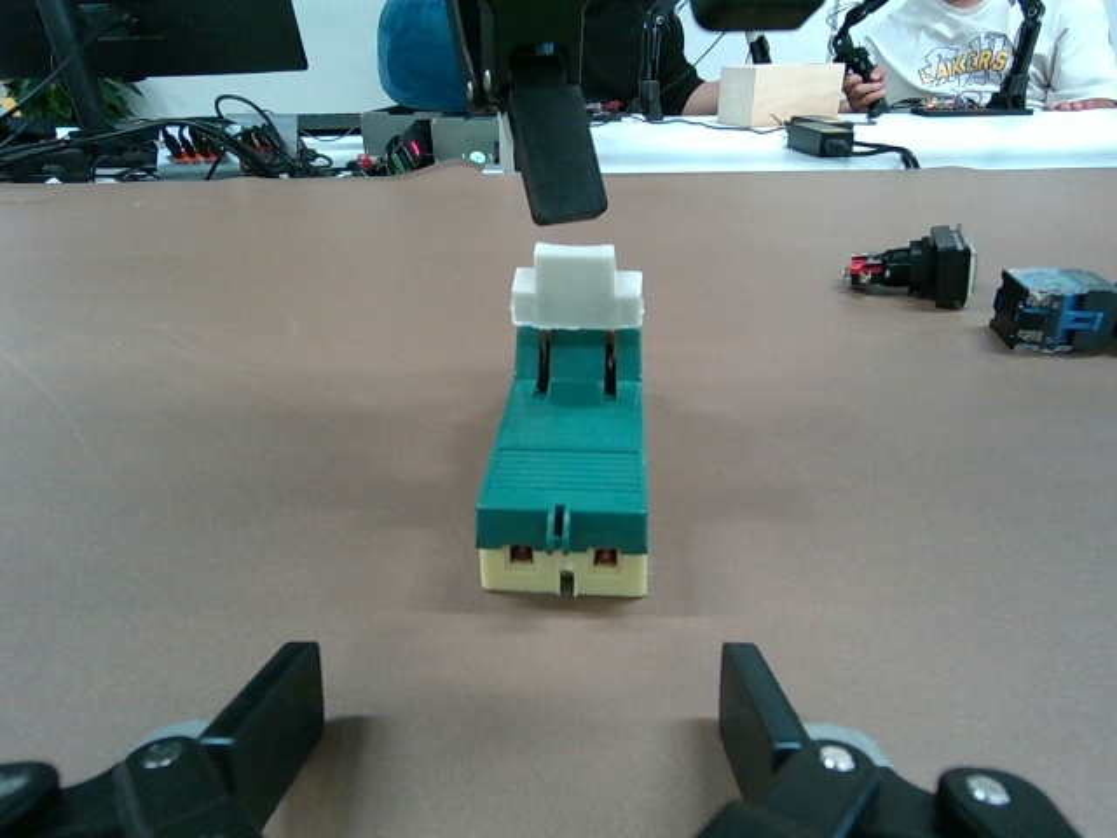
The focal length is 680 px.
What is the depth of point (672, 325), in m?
0.349
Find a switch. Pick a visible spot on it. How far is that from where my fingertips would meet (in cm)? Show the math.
Where the fingertips would meet: pixel (521, 682), depth: about 16.4 cm
Switch: pixel (562, 473), depth: about 18.0 cm
Forward = object depth - fingertip depth = 18.0 - 16.4 = 1.6 cm
Right of the fingertips: about 1.0 cm
Down from the fingertips: about -5.0 cm
Total distance = sqrt(forward^2 + right^2 + down^2) = sqrt(1.6^2 + 1.0^2 + (-5.0)^2) = 5.3 cm
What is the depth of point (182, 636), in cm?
17.1
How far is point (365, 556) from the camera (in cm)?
19.8
